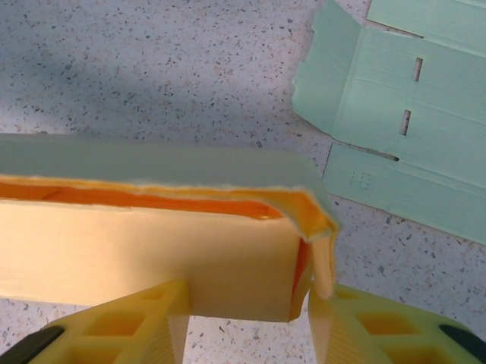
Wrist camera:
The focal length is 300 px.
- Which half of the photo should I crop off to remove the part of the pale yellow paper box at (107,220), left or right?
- left
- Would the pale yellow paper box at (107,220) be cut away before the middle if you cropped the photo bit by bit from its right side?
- no
